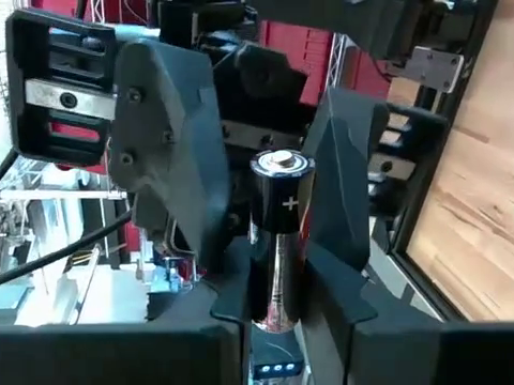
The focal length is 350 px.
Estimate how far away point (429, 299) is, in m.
0.539
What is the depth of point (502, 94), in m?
0.430
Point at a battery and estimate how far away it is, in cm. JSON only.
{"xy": [282, 167], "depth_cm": 8.0}
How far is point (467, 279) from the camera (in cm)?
48.5
